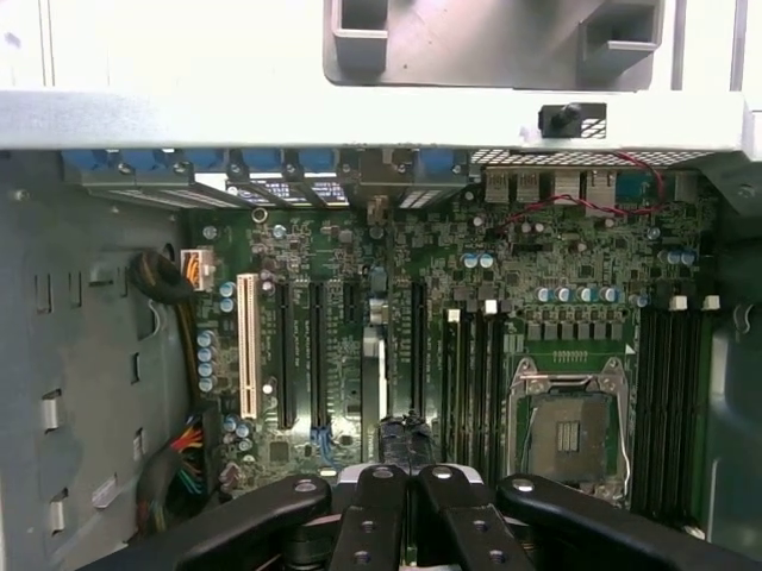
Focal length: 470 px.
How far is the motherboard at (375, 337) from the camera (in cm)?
29.0
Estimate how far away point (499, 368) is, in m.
0.289
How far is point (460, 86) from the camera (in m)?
0.293
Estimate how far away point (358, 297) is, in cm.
28.5
